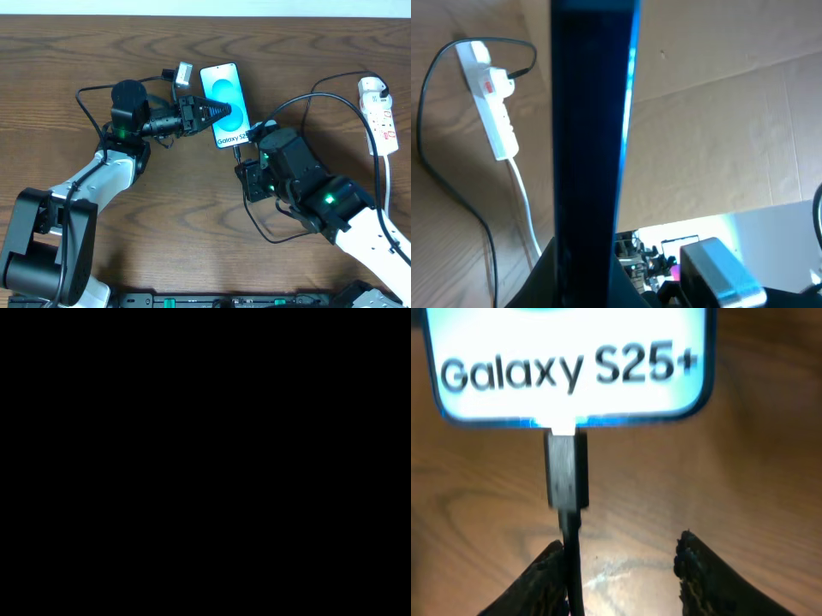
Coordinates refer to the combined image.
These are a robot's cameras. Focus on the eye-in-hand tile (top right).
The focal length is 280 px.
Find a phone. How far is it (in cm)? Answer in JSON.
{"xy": [592, 127], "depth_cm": 4.5}
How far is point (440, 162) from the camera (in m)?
0.356
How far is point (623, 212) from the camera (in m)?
0.957
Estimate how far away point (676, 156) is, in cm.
87.1
